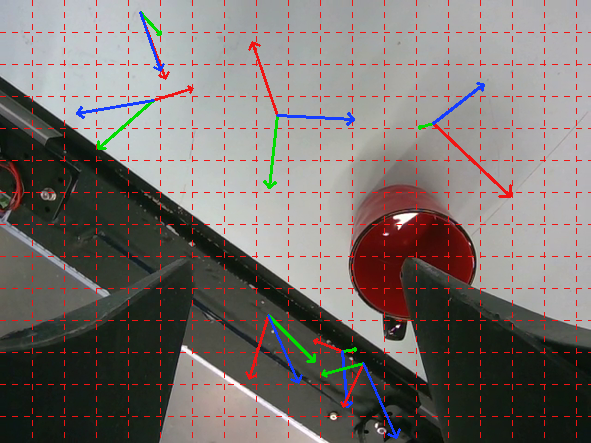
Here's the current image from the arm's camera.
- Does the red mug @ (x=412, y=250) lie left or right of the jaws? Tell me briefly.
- Hmm, right.
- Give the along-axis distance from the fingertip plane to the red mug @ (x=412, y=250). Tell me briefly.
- Estimated 11.0 centimetres.
